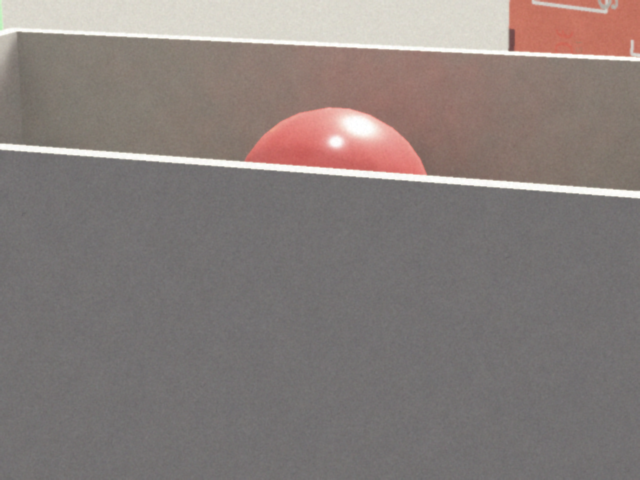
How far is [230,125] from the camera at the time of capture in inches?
24.64

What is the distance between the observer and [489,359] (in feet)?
1.318

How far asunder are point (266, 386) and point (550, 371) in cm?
7.6

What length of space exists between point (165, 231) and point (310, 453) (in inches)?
2.73

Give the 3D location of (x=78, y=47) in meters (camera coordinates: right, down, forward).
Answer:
(-0.095, -0.076, 0.640)

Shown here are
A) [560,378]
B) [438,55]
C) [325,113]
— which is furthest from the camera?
[438,55]

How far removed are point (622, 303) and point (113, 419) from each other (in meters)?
0.145

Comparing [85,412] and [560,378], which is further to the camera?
[85,412]

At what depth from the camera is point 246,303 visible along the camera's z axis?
42.2cm

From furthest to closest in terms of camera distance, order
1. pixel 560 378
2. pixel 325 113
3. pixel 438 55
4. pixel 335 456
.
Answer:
1. pixel 438 55
2. pixel 325 113
3. pixel 335 456
4. pixel 560 378

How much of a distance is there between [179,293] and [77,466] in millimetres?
63

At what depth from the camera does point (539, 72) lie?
0.578m

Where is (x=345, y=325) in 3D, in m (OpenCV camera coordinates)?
(0.006, 0.022, 0.413)

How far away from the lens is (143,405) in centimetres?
44.1

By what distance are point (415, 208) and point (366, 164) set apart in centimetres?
12.2

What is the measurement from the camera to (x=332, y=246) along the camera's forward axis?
409 millimetres

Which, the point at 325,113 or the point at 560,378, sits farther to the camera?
the point at 325,113

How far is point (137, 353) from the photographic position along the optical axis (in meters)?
0.437

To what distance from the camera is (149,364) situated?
437 millimetres

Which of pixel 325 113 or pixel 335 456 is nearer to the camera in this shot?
pixel 335 456

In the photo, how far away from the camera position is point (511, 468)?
16.03 inches

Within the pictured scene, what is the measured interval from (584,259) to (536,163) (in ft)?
0.667

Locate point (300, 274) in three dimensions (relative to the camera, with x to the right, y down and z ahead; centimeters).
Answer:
(-0.5, 0.9, 41.4)
